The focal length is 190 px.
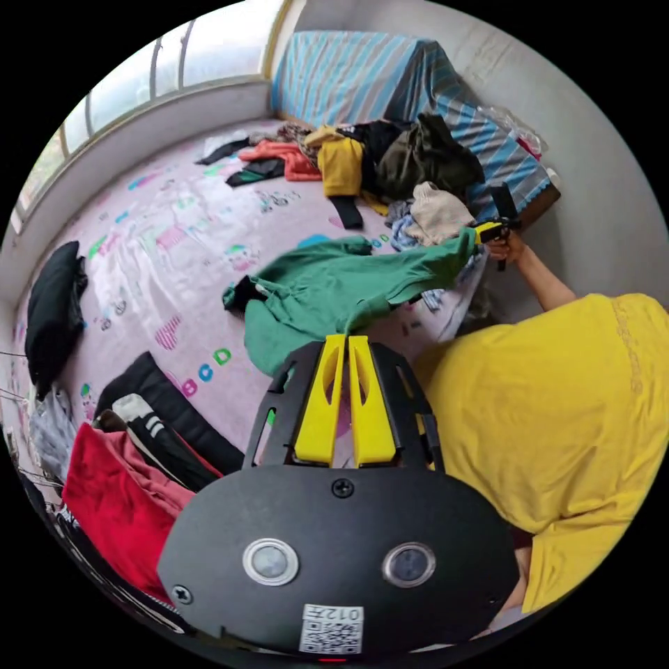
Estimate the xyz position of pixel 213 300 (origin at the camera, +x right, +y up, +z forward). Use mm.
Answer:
(-342, 111, 463)

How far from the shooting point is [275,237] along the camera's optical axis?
22.89 inches

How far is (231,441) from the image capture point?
1.209 feet

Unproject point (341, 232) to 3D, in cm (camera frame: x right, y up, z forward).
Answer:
(1.3, 41.0, 67.4)

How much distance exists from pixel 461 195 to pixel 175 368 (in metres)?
1.47

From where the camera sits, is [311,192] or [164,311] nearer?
[164,311]

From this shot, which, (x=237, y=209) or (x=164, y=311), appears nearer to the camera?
(x=164, y=311)

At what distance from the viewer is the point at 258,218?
59.2 cm

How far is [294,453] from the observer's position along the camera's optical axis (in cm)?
6.3

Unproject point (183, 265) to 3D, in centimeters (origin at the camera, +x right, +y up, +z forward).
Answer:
(-47.9, 23.2, 46.1)

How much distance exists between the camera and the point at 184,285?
44.5 centimetres

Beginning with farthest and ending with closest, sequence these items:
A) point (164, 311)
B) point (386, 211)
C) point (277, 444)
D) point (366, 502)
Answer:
point (386, 211) → point (164, 311) → point (277, 444) → point (366, 502)

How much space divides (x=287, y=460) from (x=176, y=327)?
1.804 ft

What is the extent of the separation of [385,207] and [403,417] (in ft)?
3.33

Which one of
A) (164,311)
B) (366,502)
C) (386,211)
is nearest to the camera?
(366,502)

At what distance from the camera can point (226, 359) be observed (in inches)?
16.99

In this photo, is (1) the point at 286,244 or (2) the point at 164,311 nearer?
(2) the point at 164,311

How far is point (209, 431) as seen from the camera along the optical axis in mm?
357

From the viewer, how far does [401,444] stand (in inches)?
2.50

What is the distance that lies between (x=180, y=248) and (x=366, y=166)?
2.797ft

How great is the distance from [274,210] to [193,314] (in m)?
0.49

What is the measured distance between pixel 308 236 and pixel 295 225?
0.07 metres

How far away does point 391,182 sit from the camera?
0.72 m
